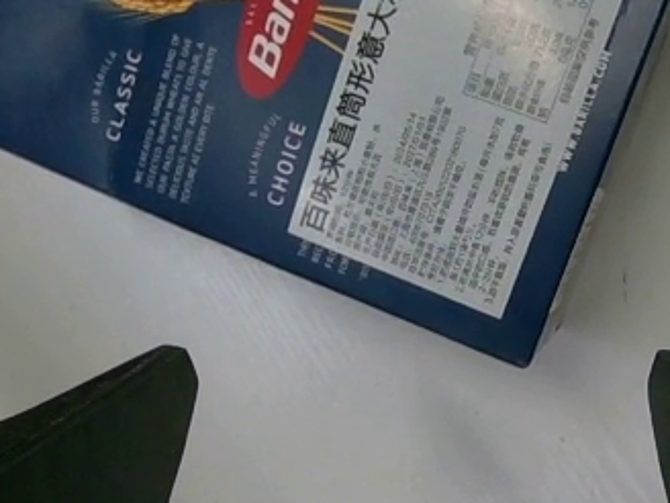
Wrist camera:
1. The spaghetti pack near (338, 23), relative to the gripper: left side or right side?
My answer: left.
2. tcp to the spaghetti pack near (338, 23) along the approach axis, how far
Approx. 4.3 in.
